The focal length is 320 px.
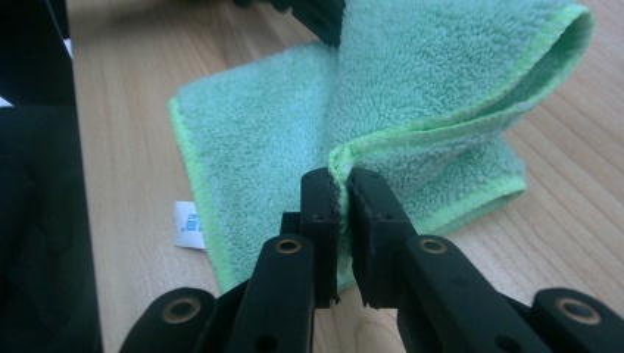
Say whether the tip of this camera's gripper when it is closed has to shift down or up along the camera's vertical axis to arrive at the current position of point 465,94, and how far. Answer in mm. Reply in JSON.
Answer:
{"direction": "up", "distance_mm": 31}

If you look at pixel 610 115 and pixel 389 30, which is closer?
pixel 389 30

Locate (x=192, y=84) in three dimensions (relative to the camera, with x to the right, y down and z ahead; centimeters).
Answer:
(-7.0, -5.4, 18.6)

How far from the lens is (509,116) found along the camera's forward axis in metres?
0.09

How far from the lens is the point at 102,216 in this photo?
6.39 inches

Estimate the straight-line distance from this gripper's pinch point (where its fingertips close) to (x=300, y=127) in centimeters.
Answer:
5.7

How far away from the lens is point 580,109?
147 millimetres

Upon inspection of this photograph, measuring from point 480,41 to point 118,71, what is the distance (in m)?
0.22

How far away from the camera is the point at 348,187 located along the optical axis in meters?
0.09

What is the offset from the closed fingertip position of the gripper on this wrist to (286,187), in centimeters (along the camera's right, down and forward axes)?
(-1.9, -0.2, 2.1)

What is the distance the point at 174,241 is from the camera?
14.8cm

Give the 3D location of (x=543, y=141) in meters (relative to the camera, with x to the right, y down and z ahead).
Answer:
(0.104, -0.015, 0.142)

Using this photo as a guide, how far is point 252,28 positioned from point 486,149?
0.17m

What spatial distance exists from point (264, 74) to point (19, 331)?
173mm

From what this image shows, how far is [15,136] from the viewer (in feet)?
0.71

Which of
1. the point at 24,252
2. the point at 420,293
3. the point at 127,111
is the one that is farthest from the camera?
the point at 127,111

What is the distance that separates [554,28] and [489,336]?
0.259ft

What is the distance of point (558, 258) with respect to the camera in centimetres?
12.0

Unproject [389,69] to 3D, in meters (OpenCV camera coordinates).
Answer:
(0.027, -0.037, 0.112)

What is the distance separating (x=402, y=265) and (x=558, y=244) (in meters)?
0.09

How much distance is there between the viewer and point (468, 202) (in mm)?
101

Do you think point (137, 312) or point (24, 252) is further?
point (24, 252)

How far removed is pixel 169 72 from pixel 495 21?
18.8 centimetres

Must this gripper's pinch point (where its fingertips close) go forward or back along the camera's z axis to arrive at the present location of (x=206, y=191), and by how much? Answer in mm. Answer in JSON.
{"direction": "forward", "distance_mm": 36}

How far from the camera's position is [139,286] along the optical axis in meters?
0.14

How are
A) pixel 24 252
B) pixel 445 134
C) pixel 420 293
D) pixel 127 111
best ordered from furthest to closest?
1. pixel 127 111
2. pixel 24 252
3. pixel 445 134
4. pixel 420 293

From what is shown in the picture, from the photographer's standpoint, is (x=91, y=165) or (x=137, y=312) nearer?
(x=137, y=312)
